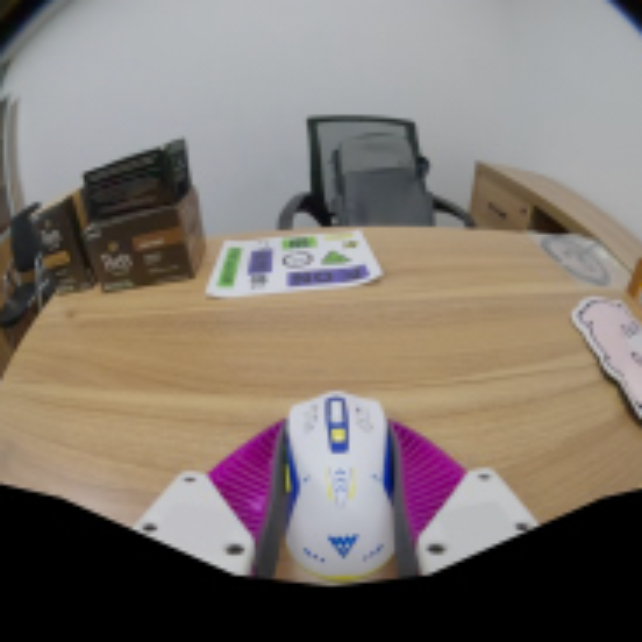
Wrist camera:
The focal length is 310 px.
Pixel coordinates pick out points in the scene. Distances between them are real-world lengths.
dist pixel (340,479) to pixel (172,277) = 32.8 centimeters
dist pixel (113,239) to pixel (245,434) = 28.5 centimeters
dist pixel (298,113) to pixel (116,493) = 152.1 centimeters
